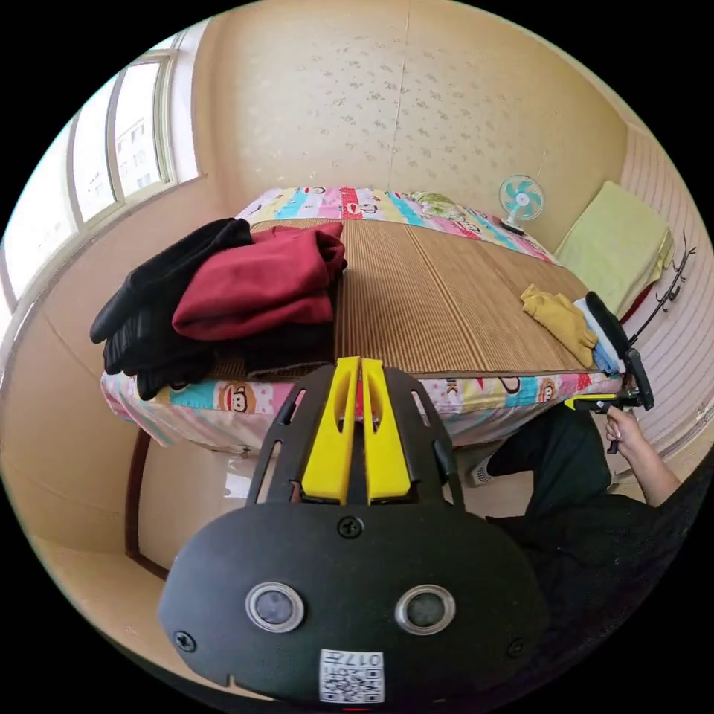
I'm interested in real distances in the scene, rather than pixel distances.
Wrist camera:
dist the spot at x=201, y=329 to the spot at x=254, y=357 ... 10 centimetres
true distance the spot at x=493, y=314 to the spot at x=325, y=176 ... 161 centimetres
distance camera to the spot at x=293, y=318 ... 28 centimetres
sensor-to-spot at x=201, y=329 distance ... 26 centimetres
